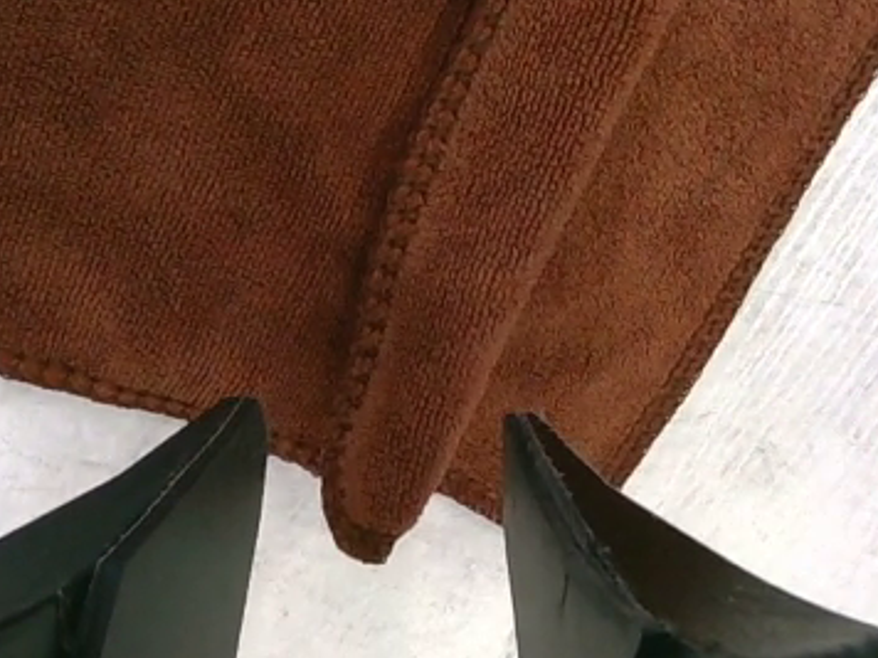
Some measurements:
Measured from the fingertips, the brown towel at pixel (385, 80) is six centimetres away.
